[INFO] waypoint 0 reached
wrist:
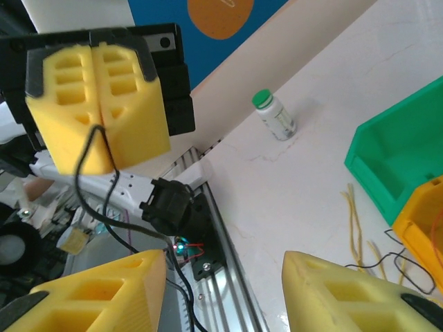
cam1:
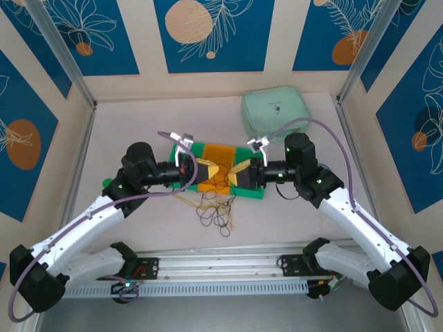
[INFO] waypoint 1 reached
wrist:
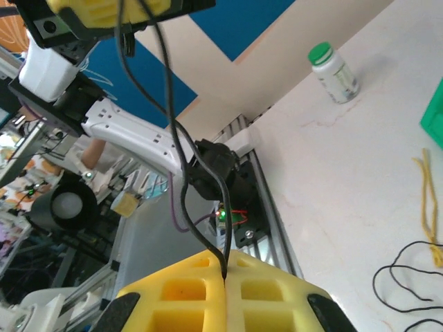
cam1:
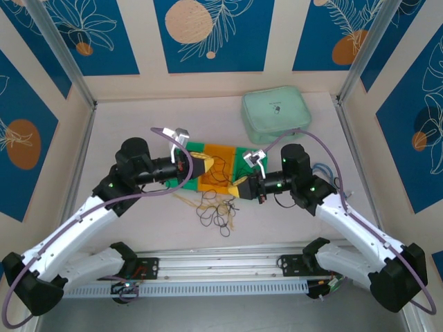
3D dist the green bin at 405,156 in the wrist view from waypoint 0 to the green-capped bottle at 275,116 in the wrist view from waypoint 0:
22.3 cm
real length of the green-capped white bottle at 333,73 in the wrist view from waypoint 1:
11.3 cm
